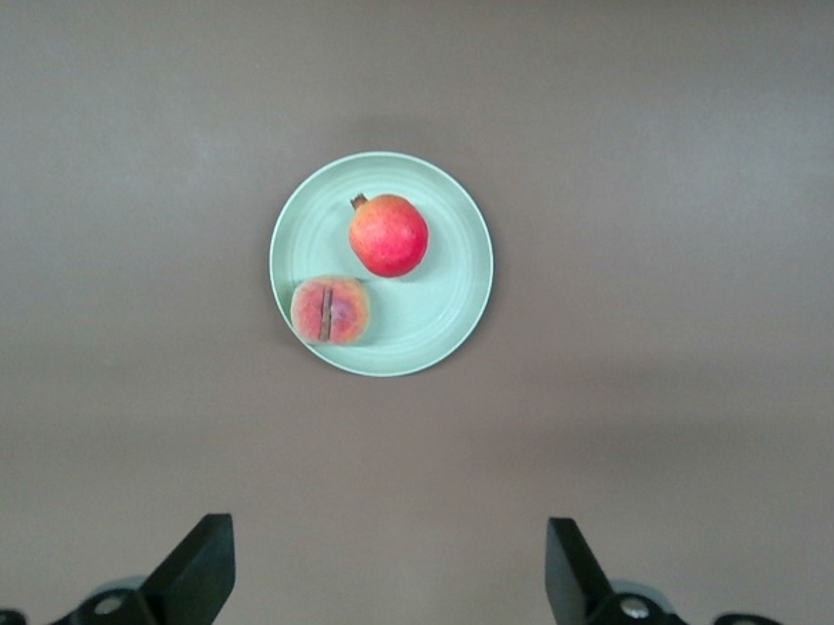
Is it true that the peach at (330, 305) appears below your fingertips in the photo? no
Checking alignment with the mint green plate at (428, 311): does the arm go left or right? right
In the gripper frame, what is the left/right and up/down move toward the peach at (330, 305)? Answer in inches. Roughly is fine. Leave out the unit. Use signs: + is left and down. (3, -2)
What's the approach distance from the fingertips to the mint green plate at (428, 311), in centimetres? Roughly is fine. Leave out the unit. 41
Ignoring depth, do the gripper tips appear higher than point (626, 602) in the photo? yes
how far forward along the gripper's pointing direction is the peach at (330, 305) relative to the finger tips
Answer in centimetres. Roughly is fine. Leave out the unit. 35
